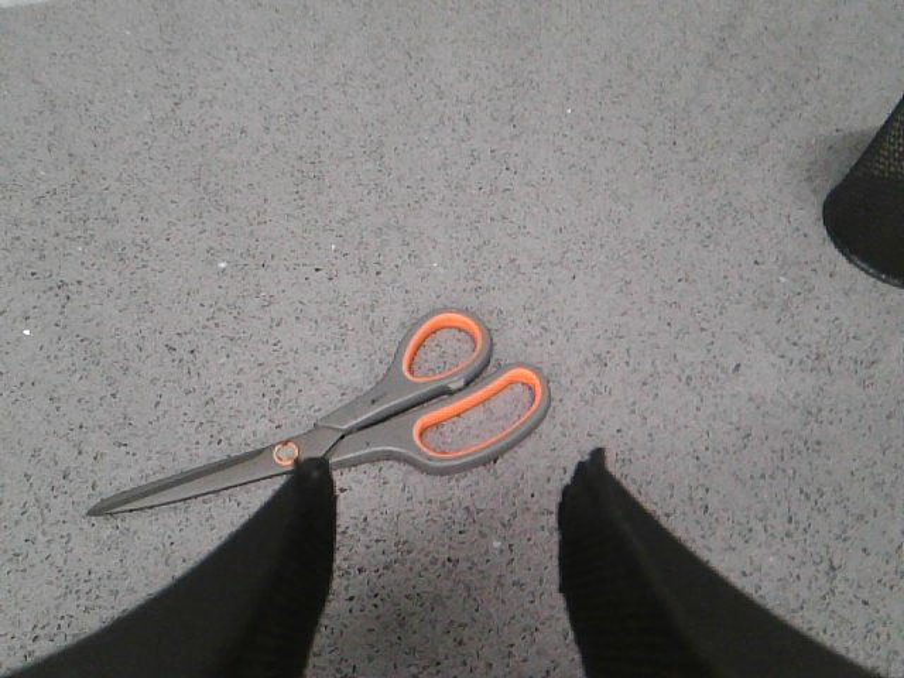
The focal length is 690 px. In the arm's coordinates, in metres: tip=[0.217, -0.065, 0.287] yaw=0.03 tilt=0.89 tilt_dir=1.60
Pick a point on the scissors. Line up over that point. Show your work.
Scissors: at (377, 427)
Going straight down, the gripper lands at: (432, 633)
Offset right in the image ≈ -0.027 m
Offset up in the image ≈ 0.082 m
Image right, in the arm's axes = (cos(yaw), sin(yaw)) = (cos(0.03), sin(0.03)) = (1.000, 0.030)
Image up, in the arm's axes = (-sin(yaw), cos(yaw)) = (-0.030, 1.000)
Move = offset right * image right + offset up * image up = -0.027 * (1.000, 0.030) + 0.082 * (-0.030, 1.000) = (-0.029, 0.081) m
Goal = tip + move = (0.217, -0.065) + (-0.029, 0.081) = (0.188, 0.016) m
Length of the move = sqrt((-0.029)^2 + 0.081^2) = 0.086 m
Lined up already (within 0.02 m)? 0.086 >= 0.02, so no
